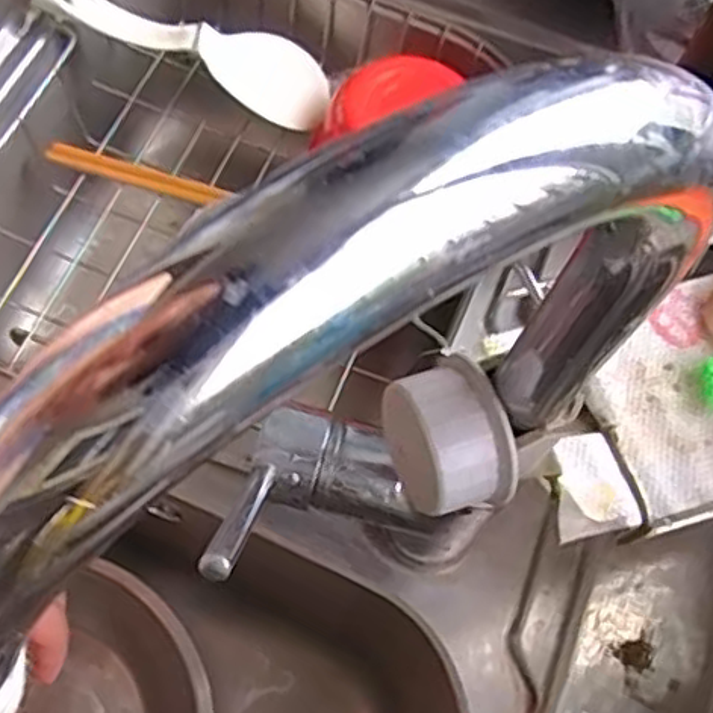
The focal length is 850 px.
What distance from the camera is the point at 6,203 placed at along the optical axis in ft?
1.767

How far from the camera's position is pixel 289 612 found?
0.532 metres

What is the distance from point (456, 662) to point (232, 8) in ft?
1.522

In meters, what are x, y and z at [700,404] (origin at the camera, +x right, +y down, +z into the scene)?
(0.135, 0.021, 0.348)

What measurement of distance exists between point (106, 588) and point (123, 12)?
0.364 metres

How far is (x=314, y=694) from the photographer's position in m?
0.526

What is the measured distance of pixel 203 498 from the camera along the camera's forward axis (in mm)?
408

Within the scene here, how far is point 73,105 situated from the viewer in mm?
578

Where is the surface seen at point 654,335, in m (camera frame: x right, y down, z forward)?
(0.120, -0.007, 0.358)

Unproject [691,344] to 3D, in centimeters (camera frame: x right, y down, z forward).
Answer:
(13.5, -0.3, 36.0)

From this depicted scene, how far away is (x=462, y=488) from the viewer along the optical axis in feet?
0.889

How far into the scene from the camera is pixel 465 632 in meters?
0.398

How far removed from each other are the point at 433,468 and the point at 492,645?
167 mm

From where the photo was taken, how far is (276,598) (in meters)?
0.533

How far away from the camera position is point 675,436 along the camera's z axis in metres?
0.340
